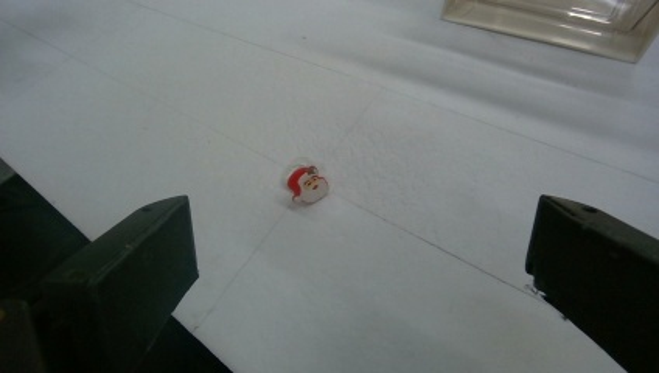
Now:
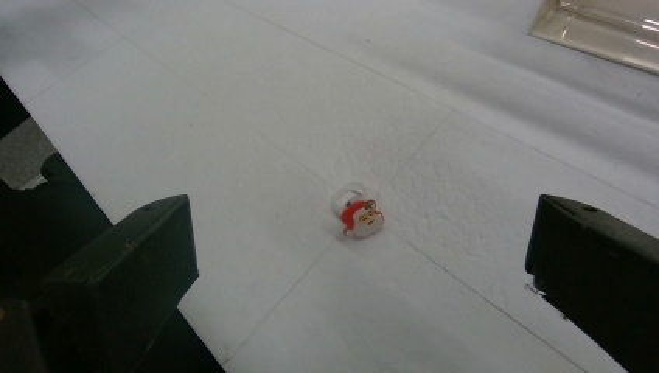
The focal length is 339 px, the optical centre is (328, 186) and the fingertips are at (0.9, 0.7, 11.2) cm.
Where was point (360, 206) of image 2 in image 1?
[303, 172]
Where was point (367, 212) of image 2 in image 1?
[310, 177]
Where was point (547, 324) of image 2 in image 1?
[473, 249]
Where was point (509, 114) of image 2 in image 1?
[429, 86]
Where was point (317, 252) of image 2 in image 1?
[272, 222]
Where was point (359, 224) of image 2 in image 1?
[305, 189]
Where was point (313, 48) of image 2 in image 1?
[255, 49]
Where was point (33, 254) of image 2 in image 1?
out of view
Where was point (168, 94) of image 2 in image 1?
[121, 103]
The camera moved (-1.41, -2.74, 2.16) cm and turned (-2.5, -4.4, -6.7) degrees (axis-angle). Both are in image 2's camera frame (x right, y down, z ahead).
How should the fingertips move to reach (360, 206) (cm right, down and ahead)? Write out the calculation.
In image 1: (303, 172)
Lens distortion: small
Corrected for the turn = (303, 172) rotated by (2.5, 4.4, 6.7) degrees = (332, 156)
Disparity in y = 156 - 206 = -50 px
Pixels from centre = 156 - 186 = -30 px
Depth = (focal length * move down - pixels from centre * move ahead) / disparity = (339 * (-2.74) - (-30) * 2.16) / (-50) = (-928.86 - (-64.8)) / (-50) = -864.06 / (-50) = 17.3 cm
Right of the camera = (x - centre x) * depth / focal length = (360 - 328) * 17.3 / 339 = 1.6 cm
Down from the camera = (y - centre y) * depth / focal length = (206 - 186) * 17.3 / 339 = 1.0 cm
Offset = (right, down, depth) - fingertips = (1.6, 1.0, 17.3) - (0.9, 0.7, 11.2) = (0.7, 0.3, 6.1) cm
Between the fingers? no
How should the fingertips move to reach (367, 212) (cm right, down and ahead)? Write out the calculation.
In image 1: (310, 177)
Lens distortion: small
Corrected for the turn = (310, 177) rotated by (2.5, 4.4, 6.7) degrees = (338, 162)
Disparity in y = 162 - 212 = -50 px
Pixels from centre = 162 - 186 = -24 px
Depth = (focal length * move down - pixels from centre * move ahead) / disparity = (339 * (-2.74) - (-24) * 2.16) / (-50) = (-928.86 - (-51.84)) / (-50) = -877.02 / (-50) = 17.5 cm
Right of the camera = (x - centre x) * depth / focal length = (367 - 328) * 17.5 / 339 = 2.0 cm
Down from the camera = (y - centre y) * depth / focal length = (212 - 186) * 17.5 / 339 = 1.3 cm
Offset = (right, down, depth) - fingertips = (2.0, 1.3, 17.5) - (0.9, 0.7, 11.2) = (1.1, 0.6, 6.3) cm
Between the fingers? no
